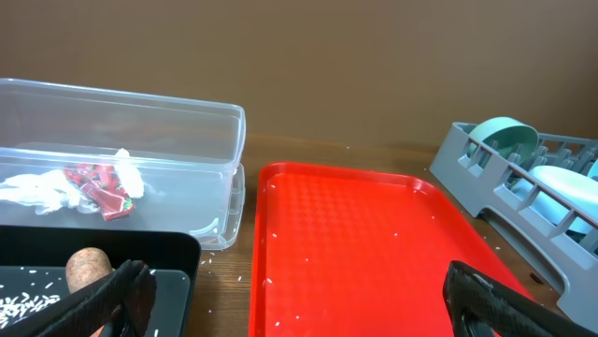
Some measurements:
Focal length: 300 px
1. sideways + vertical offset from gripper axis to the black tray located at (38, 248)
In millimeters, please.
left 234, down 111
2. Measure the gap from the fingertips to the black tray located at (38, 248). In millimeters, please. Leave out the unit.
295
